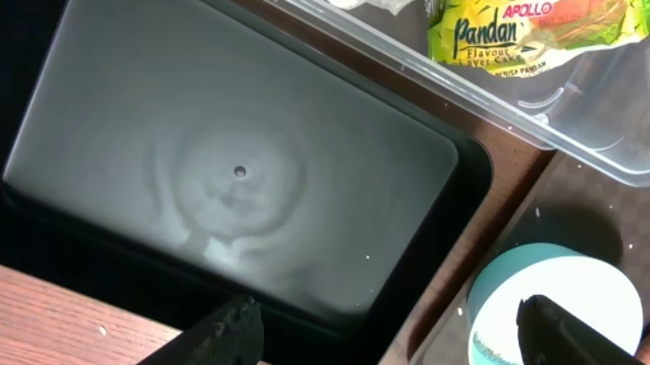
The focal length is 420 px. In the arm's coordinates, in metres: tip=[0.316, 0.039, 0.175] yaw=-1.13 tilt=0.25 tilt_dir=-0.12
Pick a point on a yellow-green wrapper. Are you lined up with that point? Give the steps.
Yellow-green wrapper: at (514, 24)
Spot straight below the gripper: (349, 152)
Offset right in the picture ≈ 0.099 m
Offset up in the picture ≈ 0.081 m
Picture right, in the arm's axes = (cos(yaw), sin(yaw)) = (cos(-1.13), sin(-1.13)) = (0.427, -0.904)
Picture up, in the arm's axes = (-sin(yaw), cos(yaw)) = (0.904, 0.427)
Move = offset right × picture right + offset up × picture up = 0.099 × (0.427, -0.904) + 0.081 × (0.904, 0.427) = (0.115, -0.055) m
Goal = tip + move = (0.316, 0.039) + (0.115, -0.055) = (0.431, -0.016) m
Distance to move = √(0.115² + (-0.055)²) = 0.127 m
Lined up (within 0.02 m)? 0.127 ≥ 0.02, so no
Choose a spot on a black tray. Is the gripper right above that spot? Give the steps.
Black tray: at (41, 241)
Spot straight below the gripper: (349, 152)
Offset right in the picture ≈ -0.190 m
Offset up in the picture ≈ -0.051 m
Picture right, in the arm's axes = (cos(yaw), sin(yaw)) = (cos(-1.13), sin(-1.13)) = (0.427, -0.904)
Picture up, in the arm's axes = (-sin(yaw), cos(yaw)) = (0.904, 0.427)
Move = offset right × picture right + offset up × picture up = -0.190 × (0.427, -0.904) + (-0.051) × (0.904, 0.427) = (-0.127, 0.150) m
Goal = tip + move = (0.316, 0.039) + (-0.127, 0.150) = (0.189, 0.189) m
Distance to move = √((-0.127)² + 0.150²) = 0.197 m
Lined up (within 0.02 m)? 0.197 ≥ 0.02, so no
